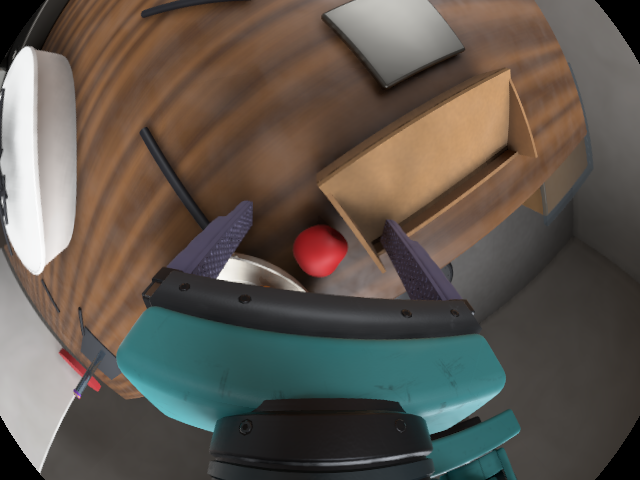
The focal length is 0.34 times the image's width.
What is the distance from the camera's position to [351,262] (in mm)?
245

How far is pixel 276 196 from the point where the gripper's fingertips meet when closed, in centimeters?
4.9

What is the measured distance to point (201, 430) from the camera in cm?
158.0

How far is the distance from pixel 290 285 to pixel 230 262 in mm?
70

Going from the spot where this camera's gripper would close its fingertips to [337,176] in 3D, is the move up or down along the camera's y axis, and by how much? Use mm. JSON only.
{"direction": "up", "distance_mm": 28}

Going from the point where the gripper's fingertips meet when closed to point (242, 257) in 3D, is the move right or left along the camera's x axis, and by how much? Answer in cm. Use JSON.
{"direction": "left", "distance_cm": 6.7}

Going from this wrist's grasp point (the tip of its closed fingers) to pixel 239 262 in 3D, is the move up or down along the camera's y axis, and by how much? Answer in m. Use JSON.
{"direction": "down", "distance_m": 0.042}

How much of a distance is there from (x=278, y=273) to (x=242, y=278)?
0.081 m

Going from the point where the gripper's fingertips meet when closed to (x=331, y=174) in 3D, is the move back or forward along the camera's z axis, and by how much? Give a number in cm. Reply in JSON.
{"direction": "back", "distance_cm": 5.4}

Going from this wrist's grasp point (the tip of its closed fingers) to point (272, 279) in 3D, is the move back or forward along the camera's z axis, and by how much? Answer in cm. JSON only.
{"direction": "forward", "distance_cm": 2.9}

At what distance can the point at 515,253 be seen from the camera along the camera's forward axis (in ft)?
3.800

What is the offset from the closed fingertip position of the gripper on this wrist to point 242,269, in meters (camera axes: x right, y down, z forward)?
(-0.084, 0.050, 0.024)

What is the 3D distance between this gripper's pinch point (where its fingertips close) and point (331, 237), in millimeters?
25

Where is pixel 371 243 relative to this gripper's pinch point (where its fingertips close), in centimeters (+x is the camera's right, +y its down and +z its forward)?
(5.6, 2.2, 2.3)

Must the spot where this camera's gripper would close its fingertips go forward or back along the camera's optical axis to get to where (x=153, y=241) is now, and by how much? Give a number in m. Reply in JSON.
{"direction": "forward", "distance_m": 0.023}

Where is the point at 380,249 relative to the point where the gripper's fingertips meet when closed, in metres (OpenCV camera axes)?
(0.062, 0.027, 0.010)

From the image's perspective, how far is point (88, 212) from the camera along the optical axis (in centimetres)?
20.7

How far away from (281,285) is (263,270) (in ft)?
0.090

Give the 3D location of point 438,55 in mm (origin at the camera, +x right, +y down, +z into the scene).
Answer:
(116, -180, 139)

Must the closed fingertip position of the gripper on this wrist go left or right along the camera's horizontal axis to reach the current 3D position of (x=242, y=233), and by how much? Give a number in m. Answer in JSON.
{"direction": "left", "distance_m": 0.064}
